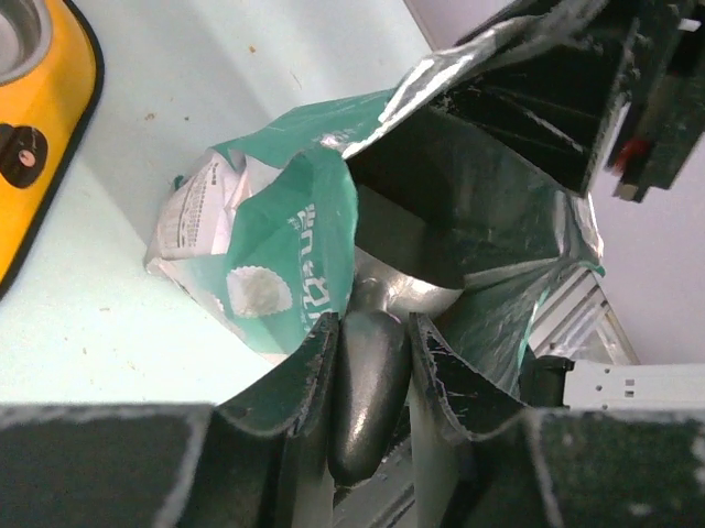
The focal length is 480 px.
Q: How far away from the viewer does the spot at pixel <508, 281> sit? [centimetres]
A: 20.9 centimetres
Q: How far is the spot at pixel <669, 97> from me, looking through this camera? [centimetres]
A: 13.2 centimetres
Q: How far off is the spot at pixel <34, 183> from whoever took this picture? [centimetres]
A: 41.0 centimetres
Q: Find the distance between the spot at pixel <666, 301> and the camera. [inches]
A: 26.6 inches
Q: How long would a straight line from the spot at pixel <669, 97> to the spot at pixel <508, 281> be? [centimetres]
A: 9.8 centimetres
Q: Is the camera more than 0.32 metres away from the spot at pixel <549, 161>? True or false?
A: False
